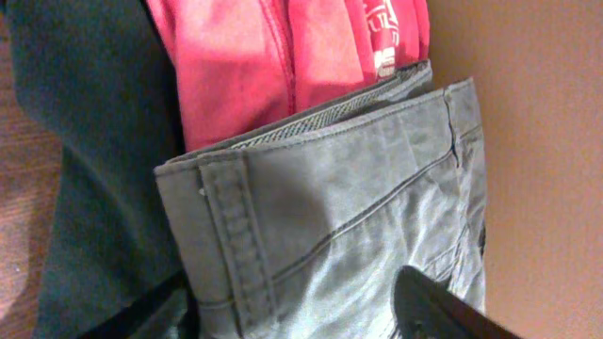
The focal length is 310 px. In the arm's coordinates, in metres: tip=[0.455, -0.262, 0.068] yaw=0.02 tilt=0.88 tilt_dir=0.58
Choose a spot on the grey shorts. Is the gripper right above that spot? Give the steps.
Grey shorts: at (358, 217)
Spot straight below the gripper: (298, 280)
Gap right in the picture ≈ 0.027 m
Gap up in the picture ≈ 0.017 m
Picture right, in the arm's axes = (cos(yaw), sin(yaw)) = (cos(0.02), sin(0.02)) = (1.000, 0.020)
Picture up, in the arm's axes = (-sin(yaw), cos(yaw)) = (-0.020, 1.000)
Move = gap right · picture right + gap up · picture up = 0.027 · (1.000, 0.020) + 0.017 · (-0.020, 1.000) = (0.027, 0.018) m
New position = tip + move = (0.455, -0.262) + (0.027, 0.018) = (0.482, -0.244) m
Distance to move = √(0.027² + 0.018²) = 0.032 m
Lined up (within 0.02 m)? 0.032 ≥ 0.02, so no
